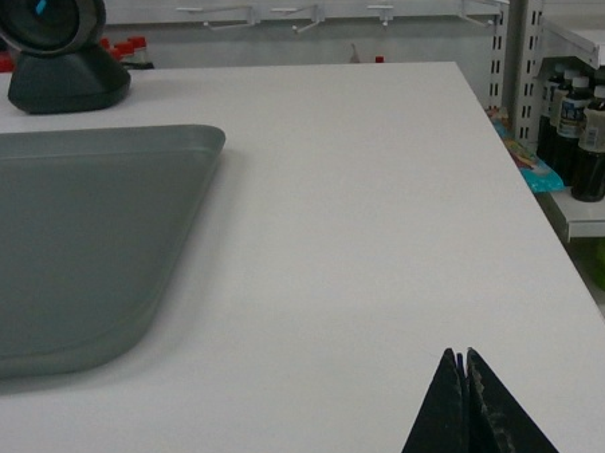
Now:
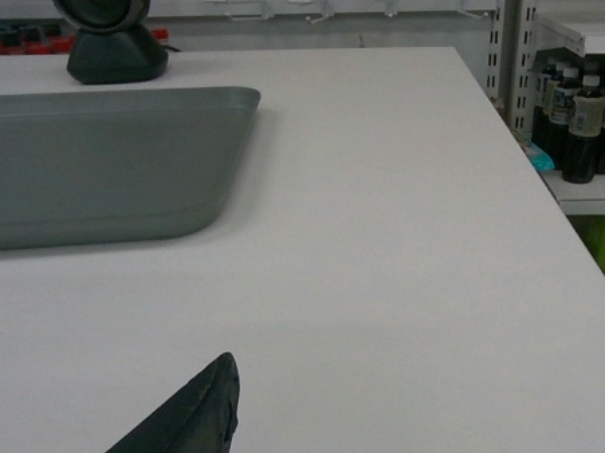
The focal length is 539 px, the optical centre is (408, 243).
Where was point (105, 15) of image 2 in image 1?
[51, 34]
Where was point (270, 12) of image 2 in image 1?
[256, 18]
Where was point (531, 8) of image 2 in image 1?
[537, 12]
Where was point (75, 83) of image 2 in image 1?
[18, 114]
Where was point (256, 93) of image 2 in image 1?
[220, 132]
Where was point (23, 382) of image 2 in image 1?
out of view
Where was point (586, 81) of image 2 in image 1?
[598, 92]
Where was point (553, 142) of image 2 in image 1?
[561, 156]
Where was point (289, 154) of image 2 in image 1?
[255, 220]
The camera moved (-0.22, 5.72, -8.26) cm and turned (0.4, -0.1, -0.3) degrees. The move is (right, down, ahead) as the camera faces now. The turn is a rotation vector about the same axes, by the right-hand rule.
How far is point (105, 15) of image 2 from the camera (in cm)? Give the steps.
Same point in image 1: (51, 34)
Lens distortion: small
Corrected for the turn = (51, 34) rotated by (-0.4, 0.1, 0.3) degrees = (54, 37)
Parallax in x = 54 - 105 = -51 px
Pixels from centre = 54 - 408 = -354 px
Depth = (focal length · move right - pixels from centre · move ahead) / parallax = (539 · (-0.22) - (-354) · (-8.26)) / (-51) = (-118.58 - 2924.04) / (-51) = -3042.62 / (-51) = 59.7 cm
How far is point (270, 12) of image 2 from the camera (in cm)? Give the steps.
Same point in image 1: (256, 18)
Lens distortion: small
Corrected for the turn = (256, 18) rotated by (-0.4, 0.1, 0.3) degrees = (259, 22)
Parallax in x = 259 - 270 = -11 px
Pixels from centre = 259 - 408 = -149 px
Depth = (focal length · move right - pixels from centre · move ahead) / parallax = (539 · (-0.22) - (-149) · (-8.26)) / (-11) = (-118.58 - 1230.74) / (-11) = -1349.32 / (-11) = 122.7 cm
